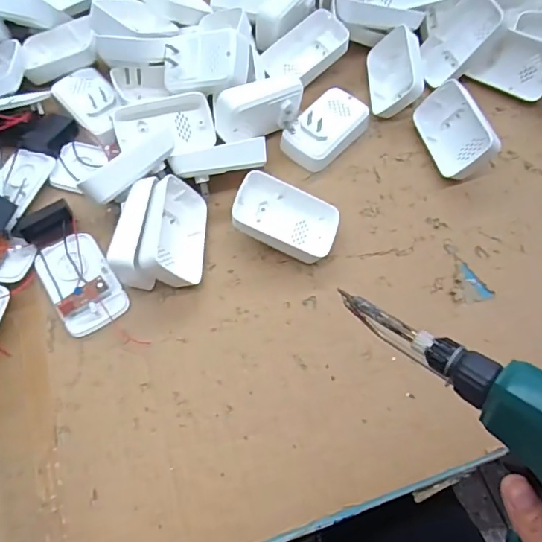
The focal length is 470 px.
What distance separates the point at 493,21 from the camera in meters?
0.501

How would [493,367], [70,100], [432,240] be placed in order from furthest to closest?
[70,100] → [432,240] → [493,367]

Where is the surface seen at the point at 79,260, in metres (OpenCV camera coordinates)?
(-0.178, -0.010, 0.436)

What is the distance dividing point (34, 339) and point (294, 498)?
25.9 centimetres

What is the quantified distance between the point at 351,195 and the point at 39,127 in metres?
0.334

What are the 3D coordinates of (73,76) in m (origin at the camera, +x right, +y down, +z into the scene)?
(-0.218, -0.214, 0.518)

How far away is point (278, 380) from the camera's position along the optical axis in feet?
1.305

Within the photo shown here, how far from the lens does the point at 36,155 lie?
48.2cm

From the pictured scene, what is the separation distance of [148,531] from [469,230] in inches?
15.14

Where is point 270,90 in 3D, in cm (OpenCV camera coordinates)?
(0.0, -18.0, 46.8)

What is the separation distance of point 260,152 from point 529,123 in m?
0.304

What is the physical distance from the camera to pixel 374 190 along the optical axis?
48.1 cm

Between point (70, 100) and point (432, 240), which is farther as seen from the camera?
point (70, 100)

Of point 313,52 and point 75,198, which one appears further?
point 313,52

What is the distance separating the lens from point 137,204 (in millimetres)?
412

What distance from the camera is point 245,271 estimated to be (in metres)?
0.442

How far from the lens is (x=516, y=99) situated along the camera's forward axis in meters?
0.522

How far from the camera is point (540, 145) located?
51.0 centimetres

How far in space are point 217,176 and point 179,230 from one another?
0.072 meters

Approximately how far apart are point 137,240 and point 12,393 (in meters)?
0.164

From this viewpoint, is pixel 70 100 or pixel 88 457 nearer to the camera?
pixel 88 457

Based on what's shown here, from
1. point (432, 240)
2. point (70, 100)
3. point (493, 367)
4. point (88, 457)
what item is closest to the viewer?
point (493, 367)

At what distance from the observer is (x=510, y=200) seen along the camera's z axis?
467mm
